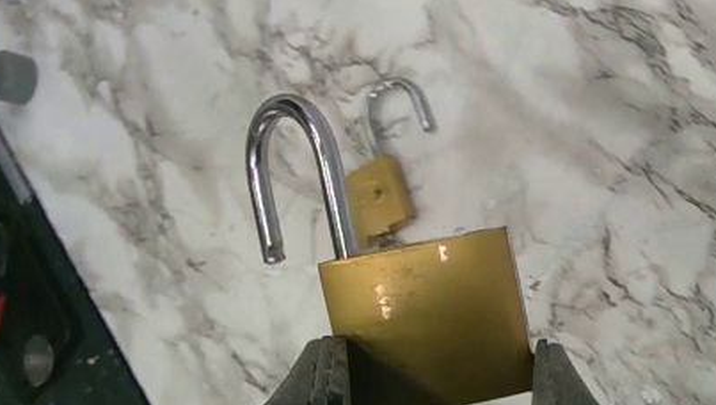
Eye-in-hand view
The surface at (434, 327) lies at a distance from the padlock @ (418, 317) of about 0.004 m.
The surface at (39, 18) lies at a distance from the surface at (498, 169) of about 0.367 m.
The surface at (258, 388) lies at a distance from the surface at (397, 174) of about 0.131 m.
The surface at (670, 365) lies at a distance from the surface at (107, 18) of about 0.392 m.
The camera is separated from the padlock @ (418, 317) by 0.140 m.
